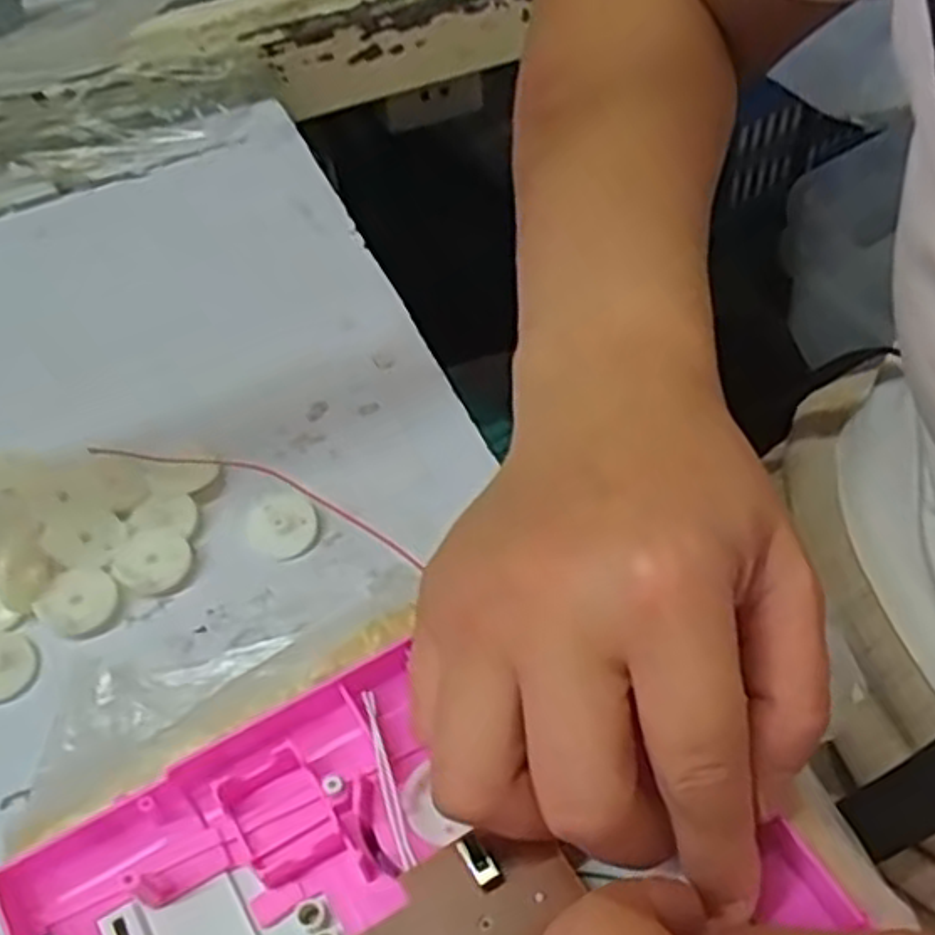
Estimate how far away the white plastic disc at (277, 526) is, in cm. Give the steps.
Endpoints: (244, 526), (320, 526)
Real span: about 2.6 cm
Span in the image = 320 - 244 = 76 px
Focal length: about 980 px
Depth = focal length * real span / span in the image = 980 * 2.6 / 76 = 33.5 cm
